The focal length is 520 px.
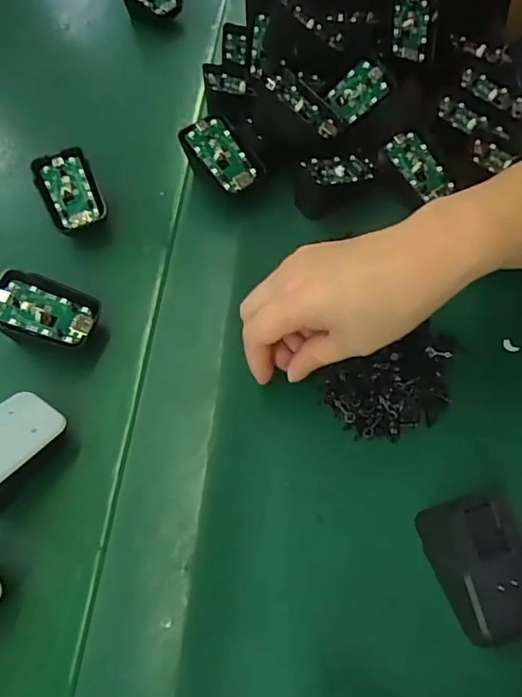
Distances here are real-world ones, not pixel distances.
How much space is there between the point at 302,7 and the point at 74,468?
1.313 feet

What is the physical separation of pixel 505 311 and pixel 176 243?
242mm

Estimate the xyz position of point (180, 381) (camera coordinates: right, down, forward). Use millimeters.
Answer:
(-53, 22, 339)

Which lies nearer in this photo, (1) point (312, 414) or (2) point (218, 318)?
(1) point (312, 414)

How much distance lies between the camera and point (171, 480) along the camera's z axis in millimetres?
301

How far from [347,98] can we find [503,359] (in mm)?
240

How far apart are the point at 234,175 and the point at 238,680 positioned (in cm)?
33.1

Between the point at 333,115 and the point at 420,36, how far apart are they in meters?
0.121

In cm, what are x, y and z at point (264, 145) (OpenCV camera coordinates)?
(0.2, -15.8, 40.1)

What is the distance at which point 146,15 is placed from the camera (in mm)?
555

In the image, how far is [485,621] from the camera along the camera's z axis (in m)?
0.246

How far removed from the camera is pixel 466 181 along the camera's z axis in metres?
0.395

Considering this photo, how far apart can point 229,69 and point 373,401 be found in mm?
325

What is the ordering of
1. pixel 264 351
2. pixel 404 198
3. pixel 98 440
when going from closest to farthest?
pixel 264 351, pixel 98 440, pixel 404 198

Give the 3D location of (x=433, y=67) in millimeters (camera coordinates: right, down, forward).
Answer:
(146, -238, 436)

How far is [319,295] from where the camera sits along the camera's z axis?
26.0 cm

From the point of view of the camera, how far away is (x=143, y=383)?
1.134 ft

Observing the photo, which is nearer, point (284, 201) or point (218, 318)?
point (218, 318)

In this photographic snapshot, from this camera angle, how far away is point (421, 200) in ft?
1.276

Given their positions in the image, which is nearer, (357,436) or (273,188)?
(357,436)

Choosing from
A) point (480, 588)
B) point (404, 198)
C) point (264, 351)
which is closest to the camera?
point (480, 588)

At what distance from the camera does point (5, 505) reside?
1.006 feet

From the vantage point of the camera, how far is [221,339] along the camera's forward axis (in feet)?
1.144
